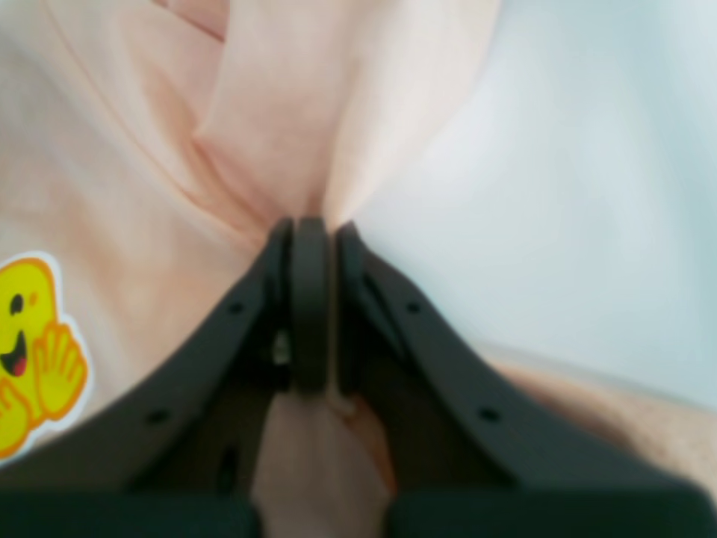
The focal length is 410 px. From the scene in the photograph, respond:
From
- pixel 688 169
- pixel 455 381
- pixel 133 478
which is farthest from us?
pixel 688 169

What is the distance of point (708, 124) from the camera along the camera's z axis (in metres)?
0.089

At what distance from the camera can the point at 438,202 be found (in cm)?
10.9

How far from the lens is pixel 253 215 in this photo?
130mm

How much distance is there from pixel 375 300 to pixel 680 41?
8.6 centimetres

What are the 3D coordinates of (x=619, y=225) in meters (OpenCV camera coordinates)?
(0.057, -0.010, 0.094)

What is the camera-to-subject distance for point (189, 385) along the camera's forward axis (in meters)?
0.062

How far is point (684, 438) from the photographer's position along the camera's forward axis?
0.085m

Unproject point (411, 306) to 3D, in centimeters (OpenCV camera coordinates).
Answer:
(1.1, 0.8, 8.6)

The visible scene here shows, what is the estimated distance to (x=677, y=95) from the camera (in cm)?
9.2

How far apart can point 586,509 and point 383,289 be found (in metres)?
0.056

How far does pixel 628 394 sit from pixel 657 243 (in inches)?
1.27

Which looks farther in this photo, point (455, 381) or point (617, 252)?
point (617, 252)

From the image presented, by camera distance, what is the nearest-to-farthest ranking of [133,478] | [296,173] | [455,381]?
[133,478]
[455,381]
[296,173]

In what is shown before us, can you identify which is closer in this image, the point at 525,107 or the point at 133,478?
the point at 133,478

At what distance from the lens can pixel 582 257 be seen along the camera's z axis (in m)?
0.096

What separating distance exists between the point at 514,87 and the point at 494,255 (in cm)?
4.3

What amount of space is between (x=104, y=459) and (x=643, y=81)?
0.406ft

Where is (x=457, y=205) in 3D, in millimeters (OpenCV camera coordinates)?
(25, -16, 109)

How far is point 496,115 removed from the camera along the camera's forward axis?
108 millimetres

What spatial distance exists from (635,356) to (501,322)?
2.7 centimetres

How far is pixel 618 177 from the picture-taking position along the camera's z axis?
0.312ft
